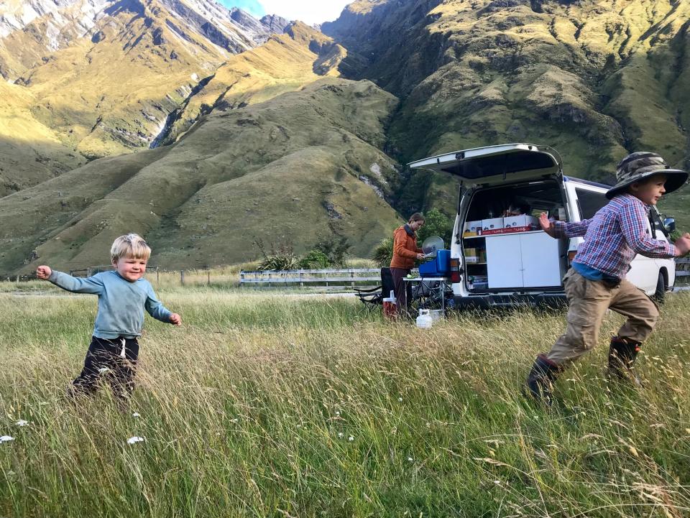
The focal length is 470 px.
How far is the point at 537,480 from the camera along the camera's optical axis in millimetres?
1922

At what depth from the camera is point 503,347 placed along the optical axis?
406 cm

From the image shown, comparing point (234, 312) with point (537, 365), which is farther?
point (234, 312)

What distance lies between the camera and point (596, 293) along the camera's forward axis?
316 centimetres

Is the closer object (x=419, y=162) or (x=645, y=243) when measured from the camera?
(x=645, y=243)

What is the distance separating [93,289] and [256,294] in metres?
13.6

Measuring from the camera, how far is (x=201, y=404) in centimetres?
307

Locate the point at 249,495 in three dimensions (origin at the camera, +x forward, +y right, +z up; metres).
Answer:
(2.02, -0.41, -1.01)

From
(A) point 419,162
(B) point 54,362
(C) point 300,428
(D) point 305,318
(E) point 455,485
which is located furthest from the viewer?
(D) point 305,318

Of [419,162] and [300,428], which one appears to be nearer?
[300,428]

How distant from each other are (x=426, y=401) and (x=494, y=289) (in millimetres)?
4089

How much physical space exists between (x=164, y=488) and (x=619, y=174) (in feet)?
11.1

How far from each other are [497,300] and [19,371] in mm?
5677

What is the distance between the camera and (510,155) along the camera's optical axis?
650 cm

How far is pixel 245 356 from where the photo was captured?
4234 mm

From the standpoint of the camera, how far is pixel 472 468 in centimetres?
227

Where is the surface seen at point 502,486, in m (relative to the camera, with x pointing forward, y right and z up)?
(1.89, 0.63, -0.91)

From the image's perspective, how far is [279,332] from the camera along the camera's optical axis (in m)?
6.36

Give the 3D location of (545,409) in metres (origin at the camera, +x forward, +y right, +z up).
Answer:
(2.87, 1.21, -0.91)

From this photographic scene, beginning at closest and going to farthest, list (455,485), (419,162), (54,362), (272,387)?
1. (455,485)
2. (272,387)
3. (54,362)
4. (419,162)

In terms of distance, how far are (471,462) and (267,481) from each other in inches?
38.3

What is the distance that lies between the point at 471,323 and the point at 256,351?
248 centimetres

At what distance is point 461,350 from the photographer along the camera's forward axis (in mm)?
3965
